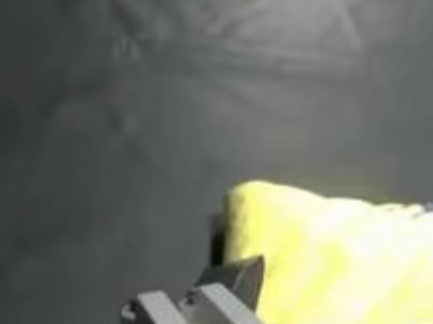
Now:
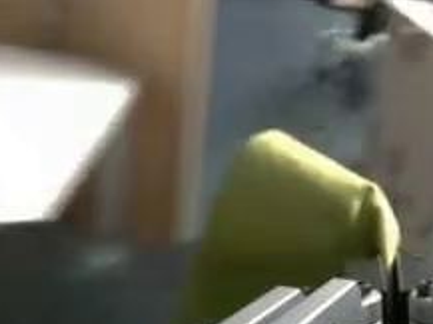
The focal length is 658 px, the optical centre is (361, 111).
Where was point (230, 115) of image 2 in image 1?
out of view
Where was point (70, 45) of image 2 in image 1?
out of view
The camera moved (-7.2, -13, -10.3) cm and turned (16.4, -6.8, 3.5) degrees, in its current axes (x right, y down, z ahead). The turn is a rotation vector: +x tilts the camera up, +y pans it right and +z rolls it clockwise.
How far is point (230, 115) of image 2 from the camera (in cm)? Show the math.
In image 1: out of view, so can't triangulate
Depth ~ 330.8 cm
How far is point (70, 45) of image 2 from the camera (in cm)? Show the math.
In image 1: out of view, so can't triangulate
Depth ~ 121.2 cm
